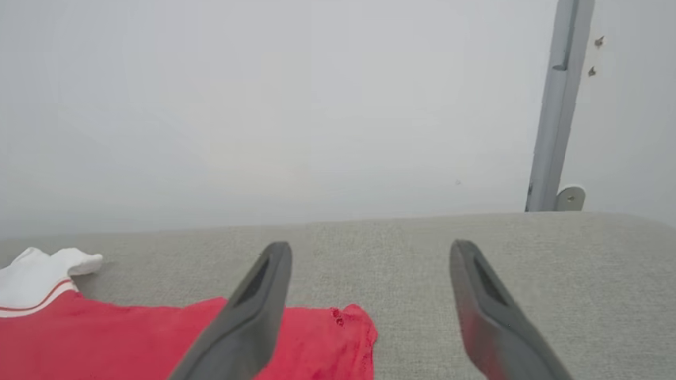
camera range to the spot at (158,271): 39.3 centimeters.
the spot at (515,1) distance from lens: 42.4 centimeters.
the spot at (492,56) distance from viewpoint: 46.1 centimeters.
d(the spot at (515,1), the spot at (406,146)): 21.6 centimeters.
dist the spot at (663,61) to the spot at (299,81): 49.2 centimeters.
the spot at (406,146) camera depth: 53.2 centimeters.
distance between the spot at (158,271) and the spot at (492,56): 44.1 centimeters.
